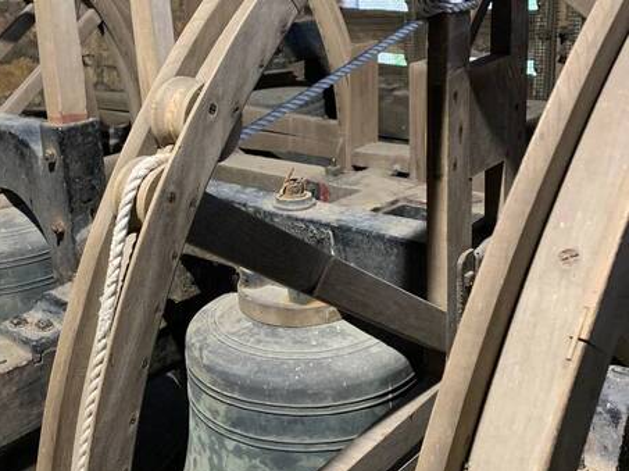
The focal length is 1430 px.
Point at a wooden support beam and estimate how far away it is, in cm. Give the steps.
Position in the image: (449, 160)
Opposite edges: (446, 349), (449, 15)
Apparent size = sqrt((449 - 446)^2 + (349 - 15)^2) = 334 px
True size ≈ 59.9 cm
Depth = focal length * true size / apparent size = 1430 * 59.9 / 334 = 256.5 cm
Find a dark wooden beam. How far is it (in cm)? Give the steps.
Position in the image: (314, 273)
Opposite edges: (197, 217), (445, 334)
Apparent size = sqrt((445 - 197)^2 + (334 - 217)^2) = 274 px
True size ≈ 47.8 cm
Depth = focal length * true size / apparent size = 1430 * 47.8 / 274 = 249.5 cm
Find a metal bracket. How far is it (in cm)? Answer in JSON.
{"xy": [18, 167], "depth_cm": 313.4}
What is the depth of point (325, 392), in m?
2.536
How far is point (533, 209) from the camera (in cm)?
178.9
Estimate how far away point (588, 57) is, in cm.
180.1
